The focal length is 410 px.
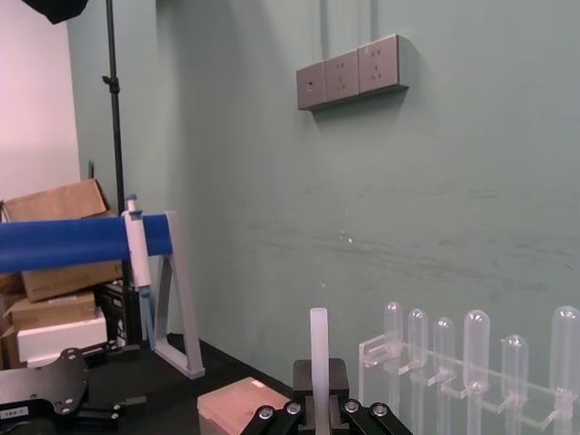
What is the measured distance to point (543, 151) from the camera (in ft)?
1.880

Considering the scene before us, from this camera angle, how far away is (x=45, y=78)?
2282 mm

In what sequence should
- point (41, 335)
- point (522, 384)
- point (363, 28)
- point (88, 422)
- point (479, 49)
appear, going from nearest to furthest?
point (522, 384), point (88, 422), point (479, 49), point (363, 28), point (41, 335)

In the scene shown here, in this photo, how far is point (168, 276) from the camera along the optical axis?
0.732 m

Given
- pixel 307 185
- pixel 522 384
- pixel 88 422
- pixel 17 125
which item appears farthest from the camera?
pixel 17 125

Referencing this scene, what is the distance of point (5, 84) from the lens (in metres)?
2.173

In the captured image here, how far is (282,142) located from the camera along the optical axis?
3.287ft

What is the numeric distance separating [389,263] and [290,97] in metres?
0.457

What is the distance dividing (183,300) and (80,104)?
2074mm

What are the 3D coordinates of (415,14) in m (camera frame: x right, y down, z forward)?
(0.219, -0.354, 0.707)

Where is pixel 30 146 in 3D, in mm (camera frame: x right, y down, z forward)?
(-1447, -397, 2255)

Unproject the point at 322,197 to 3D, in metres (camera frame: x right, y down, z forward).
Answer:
(0.073, -0.045, 0.914)

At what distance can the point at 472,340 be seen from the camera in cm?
24.3

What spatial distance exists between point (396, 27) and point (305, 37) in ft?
0.795

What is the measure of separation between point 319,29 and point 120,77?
1.233 metres

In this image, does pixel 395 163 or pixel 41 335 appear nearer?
pixel 395 163

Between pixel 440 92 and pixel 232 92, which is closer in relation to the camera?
pixel 440 92

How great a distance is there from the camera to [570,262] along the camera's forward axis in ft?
1.826

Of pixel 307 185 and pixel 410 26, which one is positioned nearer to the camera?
pixel 410 26

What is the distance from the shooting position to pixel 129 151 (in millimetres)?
1779

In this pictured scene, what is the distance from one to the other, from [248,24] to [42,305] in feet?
4.339

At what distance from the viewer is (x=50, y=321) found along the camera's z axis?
5.168 ft

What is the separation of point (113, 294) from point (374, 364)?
162.6 cm
